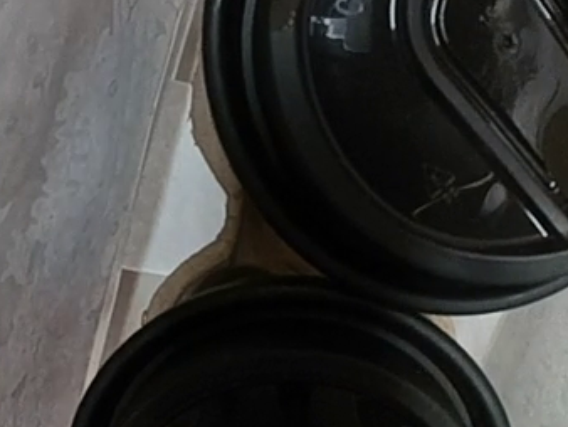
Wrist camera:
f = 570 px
**What's the distance to the surface at (x=390, y=194) from the camera position?**
9.8 centimetres

**What's the distance to the surface at (x=237, y=94) from the camera position?**
9.9 centimetres

**What's the distance to the surface at (x=552, y=56) from the camera position?**
9.7 centimetres

**What's the distance to the surface at (x=476, y=0) from the camera position?**
9.5 centimetres

**What's the distance to the surface at (x=394, y=384) from the camera position?**
8.8 centimetres

**What's the distance to the surface at (x=410, y=94) from the camera position?**
9.6 centimetres

**distance camera the surface at (x=389, y=37)**
9.5 centimetres

**how far away is the surface at (x=389, y=37) from the surface at (x=237, y=94)**
2.9 centimetres

